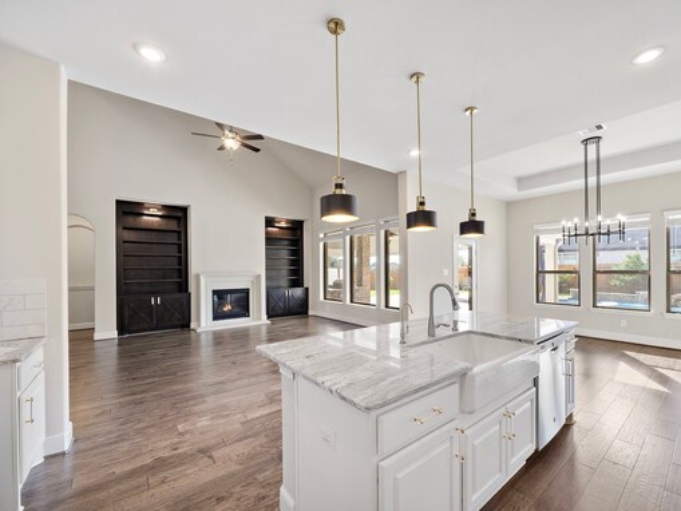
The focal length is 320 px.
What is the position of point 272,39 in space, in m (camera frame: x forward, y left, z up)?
(2.22, 0.43, 1.42)

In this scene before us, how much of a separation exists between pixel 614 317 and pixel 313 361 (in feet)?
20.2

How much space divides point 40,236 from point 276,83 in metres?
2.04

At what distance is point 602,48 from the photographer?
2.06 metres

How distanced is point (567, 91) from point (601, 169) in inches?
129

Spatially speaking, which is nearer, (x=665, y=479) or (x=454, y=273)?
(x=665, y=479)

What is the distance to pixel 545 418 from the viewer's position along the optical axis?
2.13 meters

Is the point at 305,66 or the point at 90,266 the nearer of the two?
the point at 305,66

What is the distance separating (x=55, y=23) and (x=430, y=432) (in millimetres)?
3181

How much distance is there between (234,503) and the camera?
75.5 inches

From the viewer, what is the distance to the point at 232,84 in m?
2.82

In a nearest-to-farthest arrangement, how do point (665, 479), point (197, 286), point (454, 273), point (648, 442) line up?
point (665, 479) < point (648, 442) < point (454, 273) < point (197, 286)

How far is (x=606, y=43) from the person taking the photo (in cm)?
201

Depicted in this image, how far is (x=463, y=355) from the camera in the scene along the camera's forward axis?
2.45 m

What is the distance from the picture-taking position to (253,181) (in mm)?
8378

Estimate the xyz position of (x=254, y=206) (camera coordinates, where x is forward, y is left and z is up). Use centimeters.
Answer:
(838, 206, 121)

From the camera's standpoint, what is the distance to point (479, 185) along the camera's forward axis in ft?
19.1

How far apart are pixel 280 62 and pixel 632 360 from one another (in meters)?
5.61

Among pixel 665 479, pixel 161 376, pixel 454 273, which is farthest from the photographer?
pixel 454 273

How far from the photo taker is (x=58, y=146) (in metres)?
2.59

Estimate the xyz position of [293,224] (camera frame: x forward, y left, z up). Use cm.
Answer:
(933, 124, 87)

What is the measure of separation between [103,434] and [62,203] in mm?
1851
